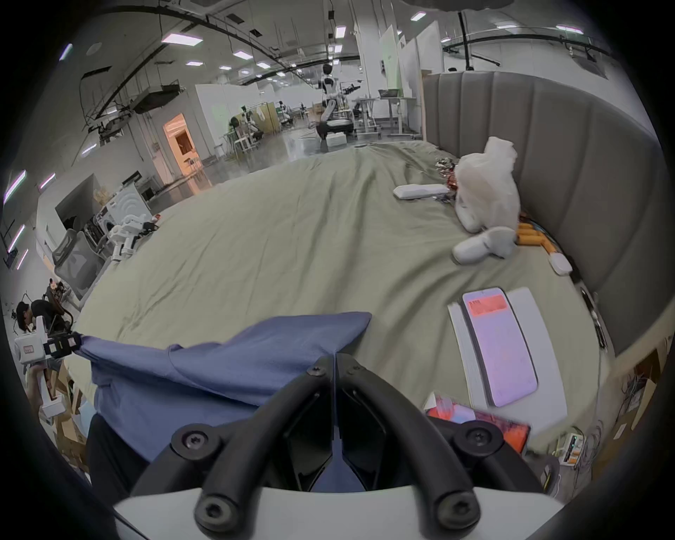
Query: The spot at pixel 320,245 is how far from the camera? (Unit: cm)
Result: 37.9 centimeters.
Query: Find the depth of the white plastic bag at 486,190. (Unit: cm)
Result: 27.5 centimeters.
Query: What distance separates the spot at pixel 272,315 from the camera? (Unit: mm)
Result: 287 millimeters.
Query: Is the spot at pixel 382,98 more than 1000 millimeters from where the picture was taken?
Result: Yep.
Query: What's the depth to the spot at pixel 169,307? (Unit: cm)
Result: 33.5 centimeters.
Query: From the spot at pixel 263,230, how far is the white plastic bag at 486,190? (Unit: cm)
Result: 48.4 centimeters.
